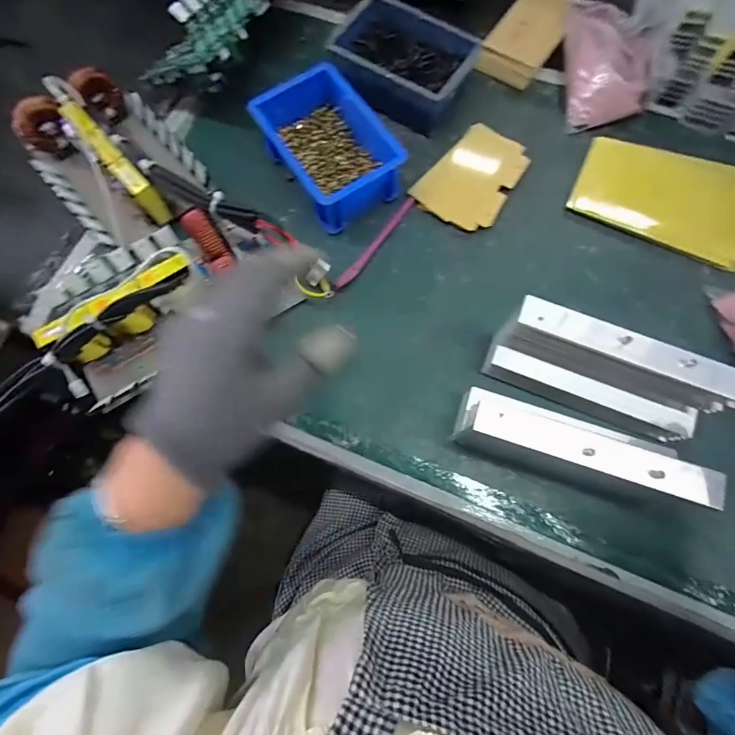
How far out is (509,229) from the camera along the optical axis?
1.343ft

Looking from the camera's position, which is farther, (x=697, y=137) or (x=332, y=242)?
(x=697, y=137)

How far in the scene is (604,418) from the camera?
13.62 inches

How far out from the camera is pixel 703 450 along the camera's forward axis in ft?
1.17

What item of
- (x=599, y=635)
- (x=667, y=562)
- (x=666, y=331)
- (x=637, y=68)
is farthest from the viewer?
(x=599, y=635)

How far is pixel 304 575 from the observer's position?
44.1 cm

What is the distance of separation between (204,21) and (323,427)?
0.52 metres

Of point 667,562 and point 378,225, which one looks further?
point 378,225

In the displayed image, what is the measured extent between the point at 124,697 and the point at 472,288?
15.10 inches

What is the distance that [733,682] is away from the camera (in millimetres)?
289

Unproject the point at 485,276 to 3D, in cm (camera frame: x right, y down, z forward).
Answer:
(11.8, -9.1, 39.5)

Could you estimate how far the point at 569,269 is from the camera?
0.39 metres

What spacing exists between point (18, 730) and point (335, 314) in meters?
0.34

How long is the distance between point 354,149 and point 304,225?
0.10 meters

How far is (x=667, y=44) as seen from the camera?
1.326 ft

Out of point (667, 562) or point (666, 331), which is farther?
point (666, 331)

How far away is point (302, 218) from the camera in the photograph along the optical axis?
0.42 meters

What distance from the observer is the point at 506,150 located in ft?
1.40

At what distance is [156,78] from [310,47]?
0.615 ft

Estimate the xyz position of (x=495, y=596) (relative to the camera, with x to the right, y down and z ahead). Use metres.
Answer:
(0.121, 0.215, 0.374)

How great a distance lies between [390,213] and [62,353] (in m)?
0.33

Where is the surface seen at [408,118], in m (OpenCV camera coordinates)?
(0.045, -0.277, 0.442)

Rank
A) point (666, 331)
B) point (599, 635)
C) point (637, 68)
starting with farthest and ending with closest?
point (599, 635) > point (637, 68) > point (666, 331)
